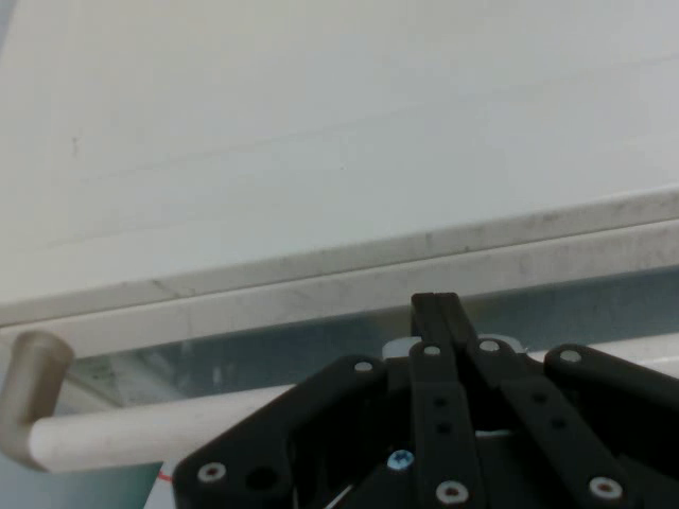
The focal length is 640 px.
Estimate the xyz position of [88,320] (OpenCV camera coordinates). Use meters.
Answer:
(-0.097, 0.026, 0.249)

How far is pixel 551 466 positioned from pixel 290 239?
144 mm

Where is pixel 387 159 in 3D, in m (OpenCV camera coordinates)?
(0.018, -0.035, 0.238)

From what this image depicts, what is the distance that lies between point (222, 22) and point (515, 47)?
13.6cm

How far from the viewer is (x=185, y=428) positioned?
219 millimetres

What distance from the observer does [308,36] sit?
0.285 m

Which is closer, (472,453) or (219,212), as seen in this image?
(472,453)

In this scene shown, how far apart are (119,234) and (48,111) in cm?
9.1

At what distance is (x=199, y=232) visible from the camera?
0.239 m

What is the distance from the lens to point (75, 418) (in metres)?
0.230

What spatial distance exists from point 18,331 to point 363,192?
0.146m

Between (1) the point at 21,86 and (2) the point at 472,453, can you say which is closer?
(2) the point at 472,453

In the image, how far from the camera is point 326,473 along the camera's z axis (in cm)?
13.0

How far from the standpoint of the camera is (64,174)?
27.2 cm

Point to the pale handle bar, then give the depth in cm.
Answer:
[105,435], 22.3 cm

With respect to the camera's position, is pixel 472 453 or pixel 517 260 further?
pixel 517 260

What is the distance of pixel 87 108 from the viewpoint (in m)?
0.293

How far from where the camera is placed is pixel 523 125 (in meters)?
0.233
